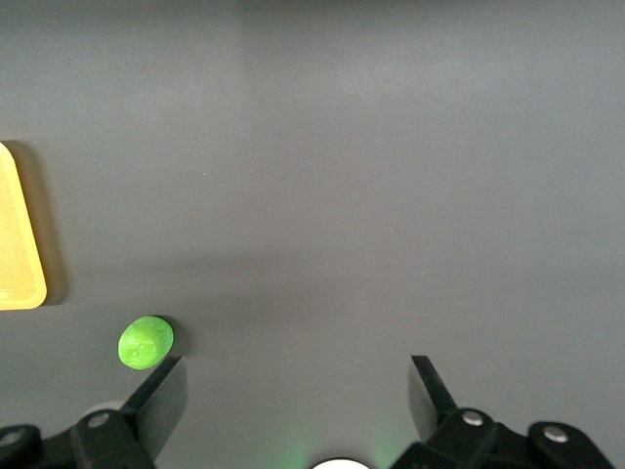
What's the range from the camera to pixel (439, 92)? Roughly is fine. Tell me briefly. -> Close to 53 centimetres.
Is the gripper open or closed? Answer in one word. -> Open
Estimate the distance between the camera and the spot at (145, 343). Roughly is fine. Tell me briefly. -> It's roughly 57 centimetres from the lens.
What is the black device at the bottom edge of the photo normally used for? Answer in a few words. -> Grasping and holding objects
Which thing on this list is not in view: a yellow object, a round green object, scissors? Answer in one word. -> Scissors
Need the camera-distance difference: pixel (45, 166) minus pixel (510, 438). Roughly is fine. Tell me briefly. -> 46 centimetres farther.
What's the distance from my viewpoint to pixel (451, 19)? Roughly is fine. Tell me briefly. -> It's roughly 50 centimetres from the lens.
